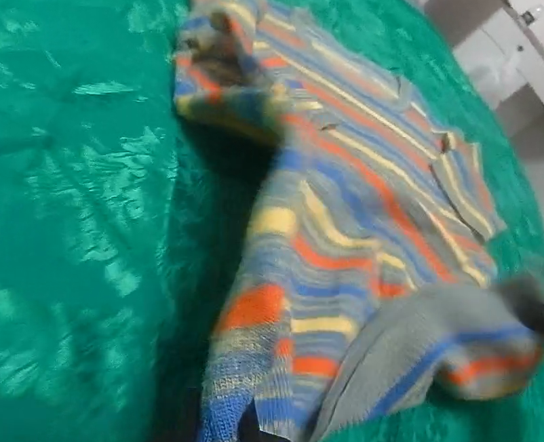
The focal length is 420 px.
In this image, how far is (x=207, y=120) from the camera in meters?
0.253

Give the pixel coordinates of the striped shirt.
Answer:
(347,197)

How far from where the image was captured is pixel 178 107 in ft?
0.822

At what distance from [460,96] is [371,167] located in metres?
0.547

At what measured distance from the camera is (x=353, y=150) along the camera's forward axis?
345 mm

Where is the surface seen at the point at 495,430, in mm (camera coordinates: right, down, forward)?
(213, 177, 308)

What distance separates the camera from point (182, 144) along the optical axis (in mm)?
240

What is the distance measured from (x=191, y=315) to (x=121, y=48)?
7.42 inches

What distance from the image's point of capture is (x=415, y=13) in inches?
39.37

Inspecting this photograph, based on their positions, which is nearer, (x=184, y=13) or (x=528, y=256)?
(x=184, y=13)

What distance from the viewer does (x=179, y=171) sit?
8.97 inches

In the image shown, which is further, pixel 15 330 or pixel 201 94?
pixel 201 94

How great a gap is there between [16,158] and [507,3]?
237.3 cm

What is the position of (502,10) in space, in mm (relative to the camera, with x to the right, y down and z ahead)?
(1017, -953, 1457)

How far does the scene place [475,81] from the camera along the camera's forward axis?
5.514 ft

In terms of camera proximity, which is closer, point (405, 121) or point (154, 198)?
point (154, 198)

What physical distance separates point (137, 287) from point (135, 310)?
1.1cm

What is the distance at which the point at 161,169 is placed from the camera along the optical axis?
0.221 m
